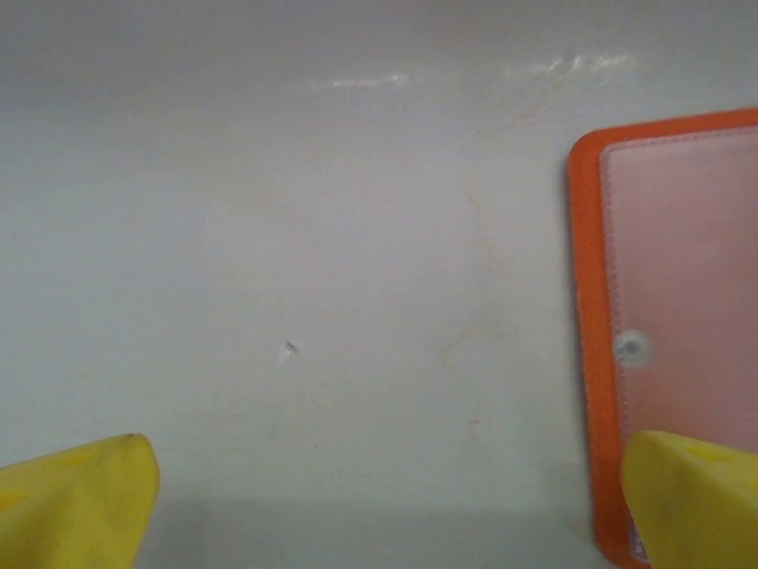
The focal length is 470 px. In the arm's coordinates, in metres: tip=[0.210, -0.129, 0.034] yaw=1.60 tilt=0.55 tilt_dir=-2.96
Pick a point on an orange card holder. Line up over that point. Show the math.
Orange card holder: pixel (665, 192)
Going straight down, the gripper lands at: (394, 435)
Error right in the image: about 0.064 m
Error up in the image: about 0.056 m
Image right, in the arm's axes = (cos(yaw), sin(yaw)) = (cos(1.60), sin(1.60)) = (-0.029, 1.000)
Image up, in the arm's axes = (-sin(yaw), cos(yaw)) = (-1.000, -0.029)
Move = error right * image right + error up * image up = 0.064 * (-0.029, 1.000) + 0.056 * (-1.000, -0.029) = (-0.058, 0.062) m
Goal = tip + move = (0.210, -0.129) + (-0.058, 0.062) = (0.152, -0.067) m
Distance to move = sqrt((-0.058)^2 + 0.062^2) = 0.085 m
Already lined up (within 0.02 m)? 0.085 >= 0.02, so no
